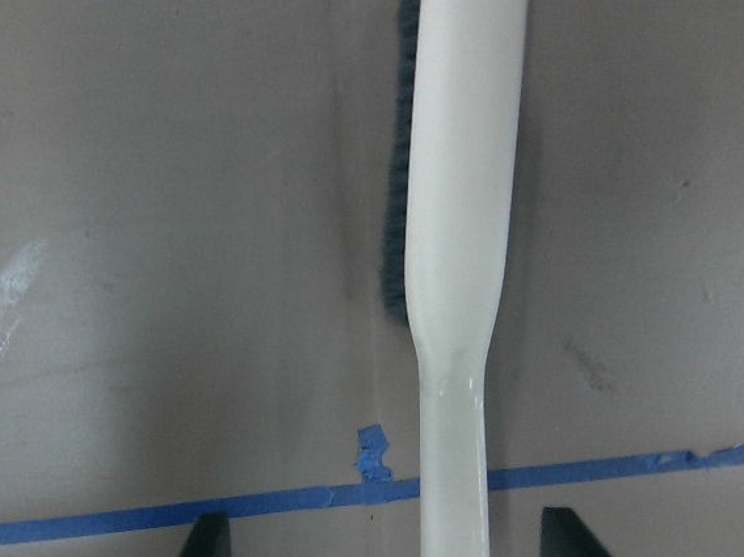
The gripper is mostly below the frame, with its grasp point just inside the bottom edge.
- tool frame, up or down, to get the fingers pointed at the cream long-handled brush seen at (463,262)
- You'd move up.
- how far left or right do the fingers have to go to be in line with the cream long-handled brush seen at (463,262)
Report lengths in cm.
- Approximately 3.2 cm right.
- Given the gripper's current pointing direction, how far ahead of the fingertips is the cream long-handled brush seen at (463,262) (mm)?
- Approximately 63 mm.
